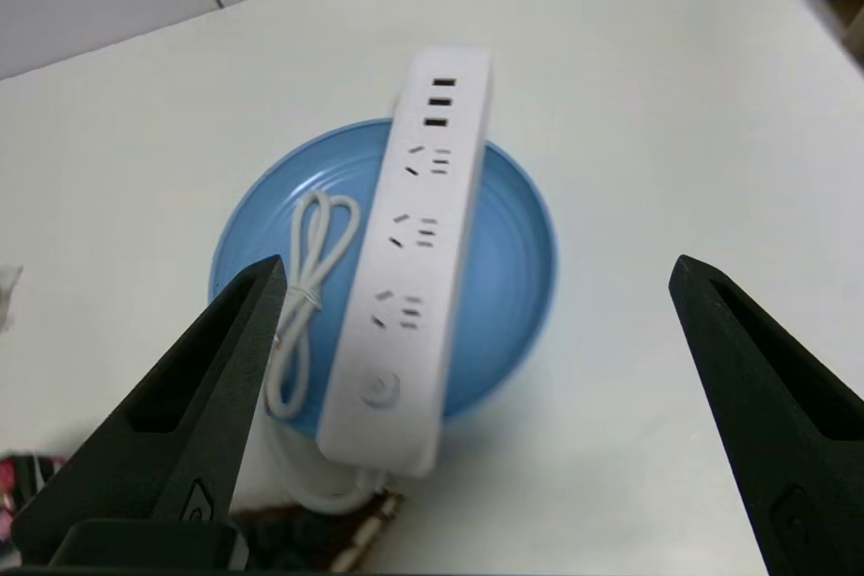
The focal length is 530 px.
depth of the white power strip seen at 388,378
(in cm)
Looks like 23.1 centimetres.
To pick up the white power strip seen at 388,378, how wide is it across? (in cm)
My estimate is 5.0 centimetres.
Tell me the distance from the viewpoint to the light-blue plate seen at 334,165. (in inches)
The depth is 13.7 inches.
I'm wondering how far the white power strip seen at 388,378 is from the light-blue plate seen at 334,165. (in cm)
17.6 centimetres
